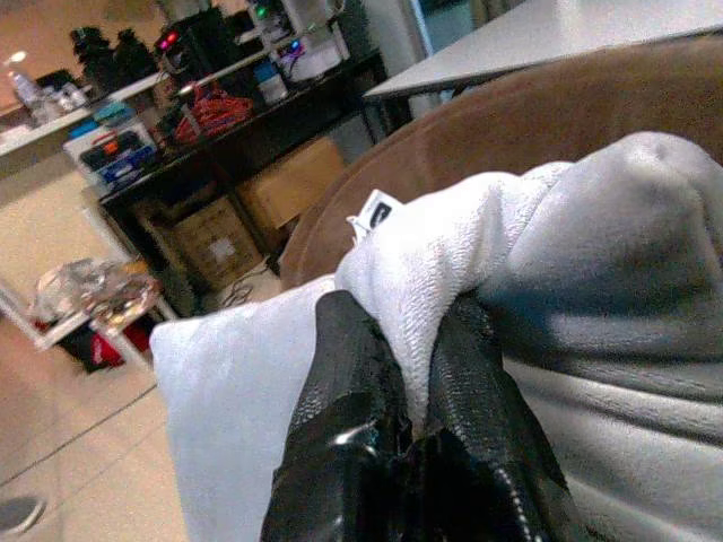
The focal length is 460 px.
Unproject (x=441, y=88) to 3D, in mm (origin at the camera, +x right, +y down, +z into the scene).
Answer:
(172, -383, 981)

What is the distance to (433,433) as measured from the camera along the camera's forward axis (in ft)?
0.205

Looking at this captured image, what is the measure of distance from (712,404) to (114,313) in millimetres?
1855

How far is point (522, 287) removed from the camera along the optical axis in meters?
0.080

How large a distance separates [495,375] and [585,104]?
0.626 metres

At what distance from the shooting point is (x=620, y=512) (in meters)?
0.078

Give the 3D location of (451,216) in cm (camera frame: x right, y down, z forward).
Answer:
(1.7, -1.0, 8.7)

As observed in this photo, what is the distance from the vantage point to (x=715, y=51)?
0.498 meters

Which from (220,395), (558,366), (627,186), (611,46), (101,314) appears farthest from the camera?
(101,314)

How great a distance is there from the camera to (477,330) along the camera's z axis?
7.5cm

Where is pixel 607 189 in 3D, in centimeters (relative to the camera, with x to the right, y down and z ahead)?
(3.4, -1.1, 6.3)

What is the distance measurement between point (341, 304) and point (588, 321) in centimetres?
4.5

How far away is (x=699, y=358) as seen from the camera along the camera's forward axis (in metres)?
0.069

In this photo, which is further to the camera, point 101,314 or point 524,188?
point 101,314

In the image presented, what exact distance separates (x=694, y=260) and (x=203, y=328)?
0.149 meters

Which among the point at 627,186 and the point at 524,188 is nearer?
the point at 627,186

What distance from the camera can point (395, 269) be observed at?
0.080 meters

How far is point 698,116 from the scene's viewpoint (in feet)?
1.574

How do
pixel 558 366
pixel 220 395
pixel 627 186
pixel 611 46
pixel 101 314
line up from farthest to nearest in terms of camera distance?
pixel 101 314 > pixel 611 46 > pixel 220 395 > pixel 558 366 > pixel 627 186

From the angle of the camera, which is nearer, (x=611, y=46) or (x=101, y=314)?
(x=611, y=46)

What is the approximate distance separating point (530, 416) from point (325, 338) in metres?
0.032

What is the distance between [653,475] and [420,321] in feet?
0.152

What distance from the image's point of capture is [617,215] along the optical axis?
0.062 m
